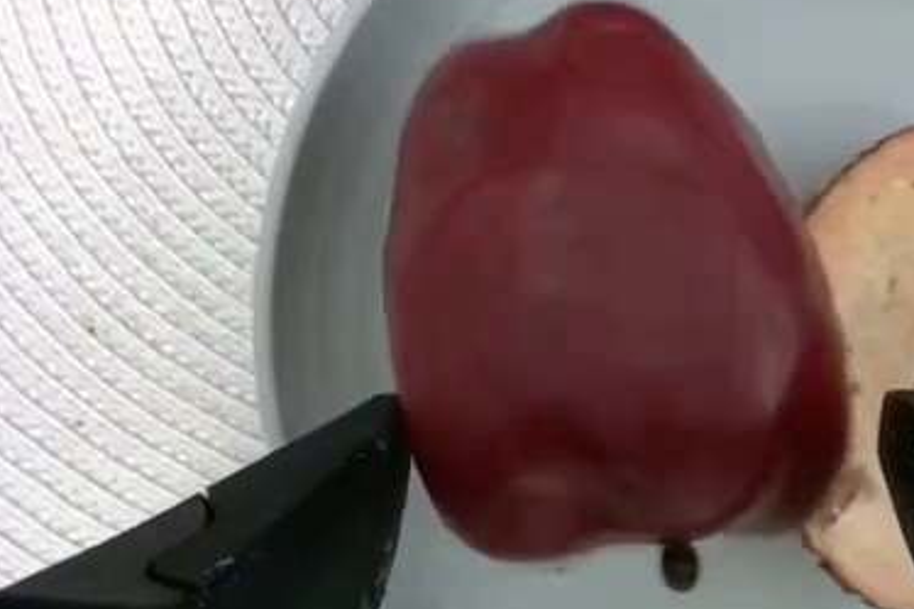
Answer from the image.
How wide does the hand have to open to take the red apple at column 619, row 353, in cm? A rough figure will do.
6 centimeters
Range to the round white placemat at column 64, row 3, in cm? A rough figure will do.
15 centimeters
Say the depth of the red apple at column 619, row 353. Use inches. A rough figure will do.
4 inches
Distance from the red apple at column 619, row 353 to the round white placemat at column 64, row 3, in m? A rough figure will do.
0.13 meters
